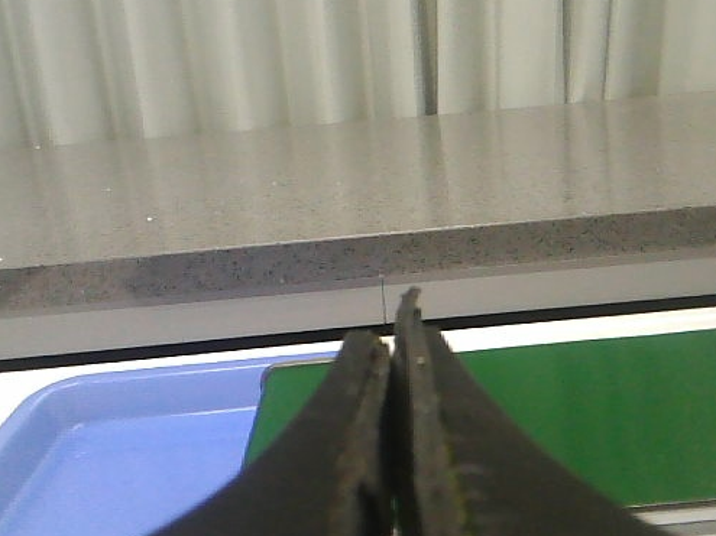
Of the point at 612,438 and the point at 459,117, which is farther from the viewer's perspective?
the point at 459,117

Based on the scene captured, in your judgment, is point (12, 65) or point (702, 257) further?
point (12, 65)

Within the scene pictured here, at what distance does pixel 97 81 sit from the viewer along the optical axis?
1.193m

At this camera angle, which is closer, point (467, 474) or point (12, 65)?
point (467, 474)

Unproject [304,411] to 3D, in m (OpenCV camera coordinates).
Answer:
(-0.007, 0.018, 0.090)

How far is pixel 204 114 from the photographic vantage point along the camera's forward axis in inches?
48.27

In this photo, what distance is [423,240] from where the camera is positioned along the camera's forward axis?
60.6cm

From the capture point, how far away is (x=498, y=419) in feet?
0.276

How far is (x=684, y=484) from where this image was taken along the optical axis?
31.5cm

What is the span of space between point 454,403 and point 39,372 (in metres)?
0.631

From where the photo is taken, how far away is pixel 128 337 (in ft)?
2.133

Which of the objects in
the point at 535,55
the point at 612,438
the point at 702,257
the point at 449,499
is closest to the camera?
the point at 449,499

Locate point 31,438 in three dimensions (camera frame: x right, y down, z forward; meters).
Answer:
(-0.222, 0.115, 0.510)

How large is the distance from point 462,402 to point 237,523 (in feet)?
0.106

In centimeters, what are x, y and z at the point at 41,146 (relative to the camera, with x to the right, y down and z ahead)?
(-54.1, -20.9, 123.8)

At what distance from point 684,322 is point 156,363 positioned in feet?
1.498

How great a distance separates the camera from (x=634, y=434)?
0.352 metres

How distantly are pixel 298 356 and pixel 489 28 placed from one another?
797 mm

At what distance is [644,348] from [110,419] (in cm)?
37.9

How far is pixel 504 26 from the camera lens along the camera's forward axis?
1.134 m

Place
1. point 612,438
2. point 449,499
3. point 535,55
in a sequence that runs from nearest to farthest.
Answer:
1. point 449,499
2. point 612,438
3. point 535,55

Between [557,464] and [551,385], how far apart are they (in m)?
0.342

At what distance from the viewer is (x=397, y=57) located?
46.21 inches
